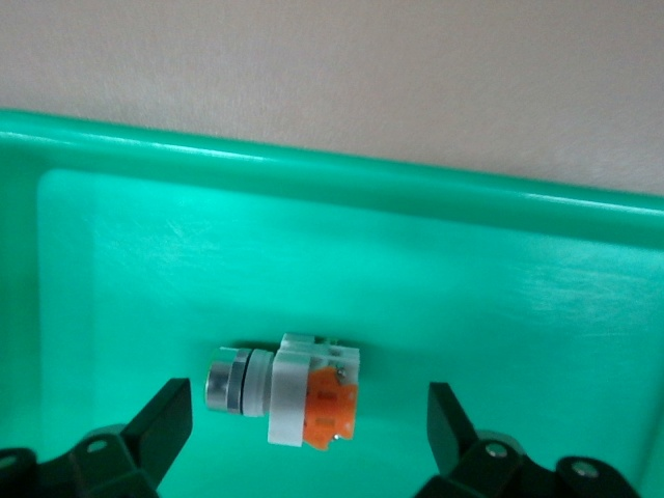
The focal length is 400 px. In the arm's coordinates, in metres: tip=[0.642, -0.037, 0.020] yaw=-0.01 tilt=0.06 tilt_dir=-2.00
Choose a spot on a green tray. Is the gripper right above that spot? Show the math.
Green tray: pixel (156, 248)
Where the gripper would land: (310, 405)
Gap right in the picture ≈ -0.068 m
Gap up in the picture ≈ 0.063 m
Picture right, in the arm's axes = (cos(yaw), sin(yaw)) = (cos(-0.01), sin(-0.01)) = (1.000, -0.010)
Picture up, in the arm's axes = (-sin(yaw), cos(yaw)) = (0.010, 1.000)
Move = gap right · picture right + gap up · picture up = -0.068 · (1.000, -0.010) + 0.063 · (0.010, 1.000) = (-0.067, 0.064) m
Target = tip + move = (0.642, -0.037) + (-0.067, 0.064) = (0.575, 0.027) m
Distance to move = √((-0.067)² + 0.064²) = 0.093 m
Lined up (within 0.02 m)? 0.093 ≥ 0.02, so no
